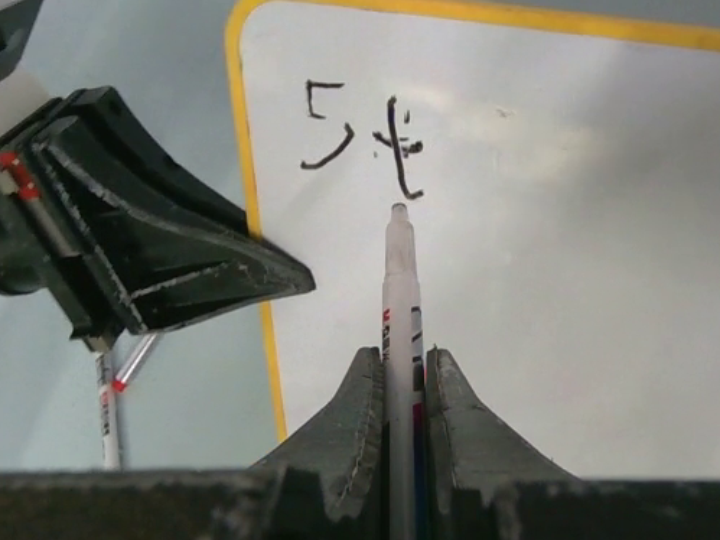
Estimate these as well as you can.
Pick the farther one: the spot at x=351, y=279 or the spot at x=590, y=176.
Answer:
I'd go with the spot at x=351, y=279.
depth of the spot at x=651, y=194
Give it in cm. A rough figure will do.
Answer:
Approximately 23 centimeters.
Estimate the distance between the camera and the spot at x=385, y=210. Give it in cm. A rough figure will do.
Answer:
26 centimeters or so.
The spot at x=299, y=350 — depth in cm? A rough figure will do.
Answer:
Around 32 centimeters.
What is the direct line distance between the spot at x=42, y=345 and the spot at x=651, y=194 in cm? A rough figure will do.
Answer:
About 43 centimeters, straight-line.
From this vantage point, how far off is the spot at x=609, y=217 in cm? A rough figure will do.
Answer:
I'd say 24 centimeters.
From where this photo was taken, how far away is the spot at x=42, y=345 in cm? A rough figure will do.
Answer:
The spot at x=42, y=345 sits about 47 centimeters away.
